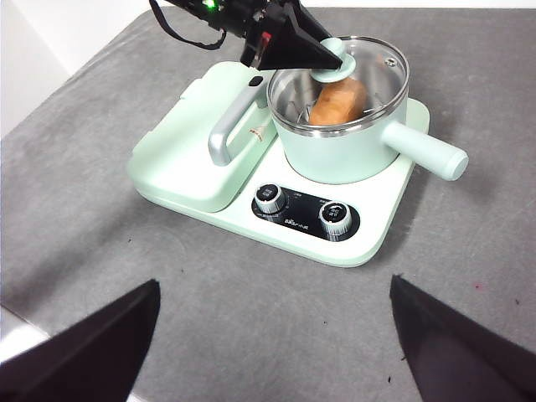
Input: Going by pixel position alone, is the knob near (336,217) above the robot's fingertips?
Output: yes
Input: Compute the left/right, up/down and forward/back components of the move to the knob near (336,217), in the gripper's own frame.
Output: right by 0.065 m, down by 0.090 m, forward by 0.262 m
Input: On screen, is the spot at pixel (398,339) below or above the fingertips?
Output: below
